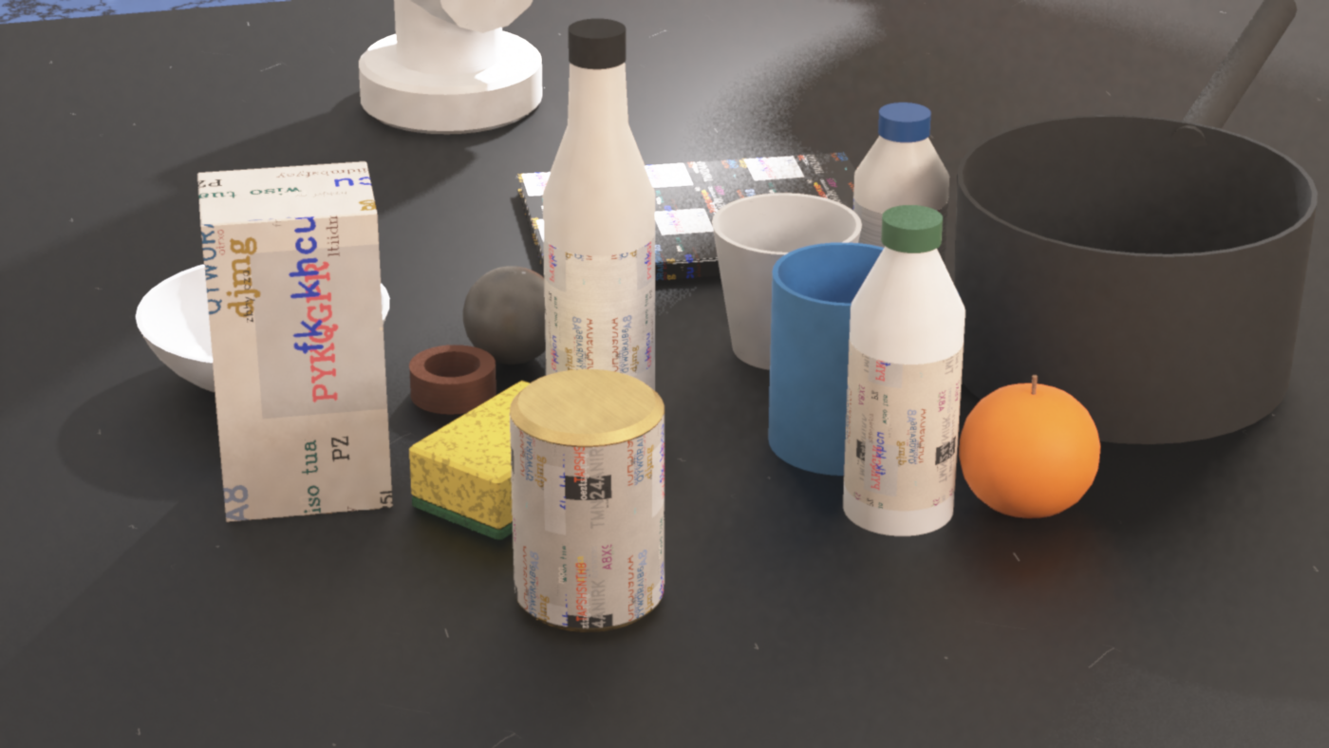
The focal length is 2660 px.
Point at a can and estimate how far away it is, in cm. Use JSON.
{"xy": [588, 499], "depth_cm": 125.5}
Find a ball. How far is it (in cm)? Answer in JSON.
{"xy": [507, 314], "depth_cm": 151.0}
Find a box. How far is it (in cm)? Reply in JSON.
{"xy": [296, 339], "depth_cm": 134.4}
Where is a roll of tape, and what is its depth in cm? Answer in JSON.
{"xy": [452, 379], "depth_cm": 148.8}
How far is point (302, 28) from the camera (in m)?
2.042
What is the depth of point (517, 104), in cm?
186.6
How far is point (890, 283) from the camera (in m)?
1.323
